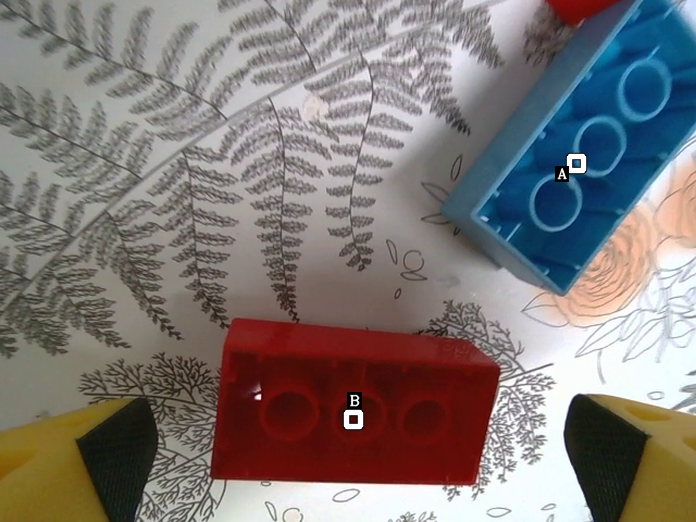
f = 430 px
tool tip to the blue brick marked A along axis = 3 centimetres.
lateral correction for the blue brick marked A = Right.
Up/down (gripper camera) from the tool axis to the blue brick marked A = Up.
